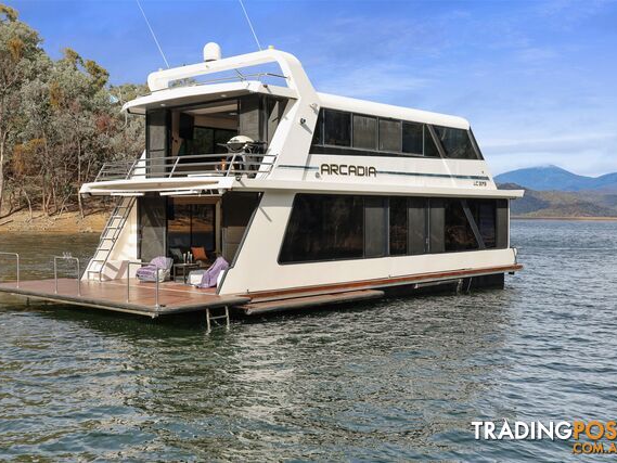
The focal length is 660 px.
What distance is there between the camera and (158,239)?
16461mm

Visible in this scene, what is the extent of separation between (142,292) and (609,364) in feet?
30.4

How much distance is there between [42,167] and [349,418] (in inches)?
1852

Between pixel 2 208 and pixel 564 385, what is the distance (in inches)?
1915

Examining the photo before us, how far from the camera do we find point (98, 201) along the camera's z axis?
54.3m

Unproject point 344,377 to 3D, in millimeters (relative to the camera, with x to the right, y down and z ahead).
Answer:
(564, 2307, 10374)

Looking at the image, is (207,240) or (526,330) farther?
(207,240)

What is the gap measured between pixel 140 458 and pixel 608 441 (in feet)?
18.6

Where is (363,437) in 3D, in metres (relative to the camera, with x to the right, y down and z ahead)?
(0.67, 2.51, 8.02)

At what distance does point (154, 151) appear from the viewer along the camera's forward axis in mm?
16927

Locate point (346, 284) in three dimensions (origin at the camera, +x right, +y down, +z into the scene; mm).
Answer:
(910, 1275, 15800)

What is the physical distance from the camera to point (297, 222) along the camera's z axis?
48.5ft

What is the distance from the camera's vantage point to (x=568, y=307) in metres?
18.4

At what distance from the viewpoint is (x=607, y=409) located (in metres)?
9.40

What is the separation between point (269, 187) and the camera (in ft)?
45.3

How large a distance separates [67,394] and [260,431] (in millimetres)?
3059

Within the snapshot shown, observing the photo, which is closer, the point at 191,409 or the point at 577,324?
the point at 191,409

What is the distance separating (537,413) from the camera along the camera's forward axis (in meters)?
9.07

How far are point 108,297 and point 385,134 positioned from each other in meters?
8.23

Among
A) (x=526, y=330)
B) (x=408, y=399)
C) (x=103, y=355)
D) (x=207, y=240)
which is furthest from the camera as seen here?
(x=207, y=240)

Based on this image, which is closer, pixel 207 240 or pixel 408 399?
pixel 408 399

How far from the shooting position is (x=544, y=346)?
1319cm

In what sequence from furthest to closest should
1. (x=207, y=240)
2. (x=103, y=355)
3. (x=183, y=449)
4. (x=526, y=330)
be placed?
(x=207, y=240) → (x=526, y=330) → (x=103, y=355) → (x=183, y=449)
